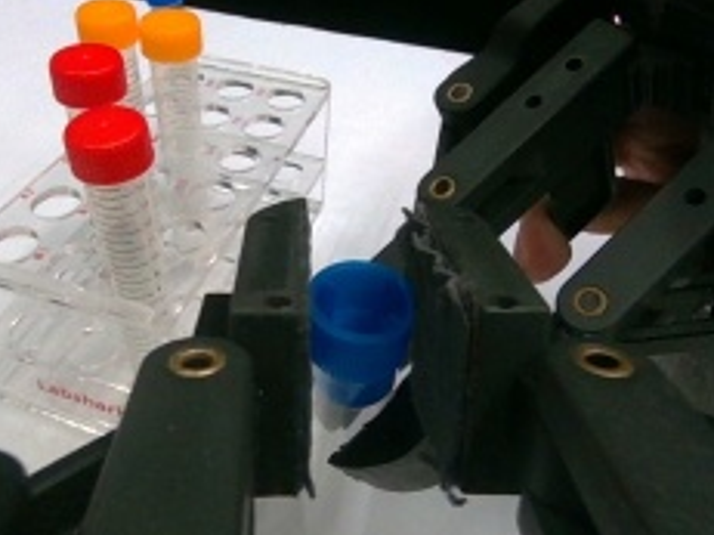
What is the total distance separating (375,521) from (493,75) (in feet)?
0.496

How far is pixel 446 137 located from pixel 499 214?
1.9 centimetres

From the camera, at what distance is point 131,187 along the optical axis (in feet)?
0.537

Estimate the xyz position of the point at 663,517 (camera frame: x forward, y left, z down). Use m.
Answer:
(0.050, -0.021, 0.018)

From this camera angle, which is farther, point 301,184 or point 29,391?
point 301,184

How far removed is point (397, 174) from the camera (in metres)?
0.366

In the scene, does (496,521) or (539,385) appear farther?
(496,521)

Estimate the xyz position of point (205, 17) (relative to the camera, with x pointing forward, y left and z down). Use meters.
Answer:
(0.503, 0.117, -0.194)

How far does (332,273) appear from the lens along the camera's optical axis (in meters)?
0.104

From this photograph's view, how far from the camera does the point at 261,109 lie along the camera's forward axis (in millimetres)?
276

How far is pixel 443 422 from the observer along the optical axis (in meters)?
0.081

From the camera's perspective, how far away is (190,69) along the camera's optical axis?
0.738 ft

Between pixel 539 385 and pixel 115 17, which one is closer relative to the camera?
pixel 539 385

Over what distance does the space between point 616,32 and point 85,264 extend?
0.519 feet

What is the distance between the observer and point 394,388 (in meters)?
0.111

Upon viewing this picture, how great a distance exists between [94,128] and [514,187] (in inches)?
3.87

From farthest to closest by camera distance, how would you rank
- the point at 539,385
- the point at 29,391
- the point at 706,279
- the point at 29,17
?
the point at 29,17
the point at 29,391
the point at 706,279
the point at 539,385

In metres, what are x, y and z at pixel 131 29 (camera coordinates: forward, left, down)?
(0.222, 0.078, -0.082)

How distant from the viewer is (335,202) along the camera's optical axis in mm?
346

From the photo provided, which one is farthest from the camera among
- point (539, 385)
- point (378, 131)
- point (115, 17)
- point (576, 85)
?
point (378, 131)

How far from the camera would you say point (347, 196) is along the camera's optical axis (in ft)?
1.147

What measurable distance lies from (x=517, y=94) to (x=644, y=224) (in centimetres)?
4.0

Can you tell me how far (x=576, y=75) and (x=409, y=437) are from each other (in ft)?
0.248
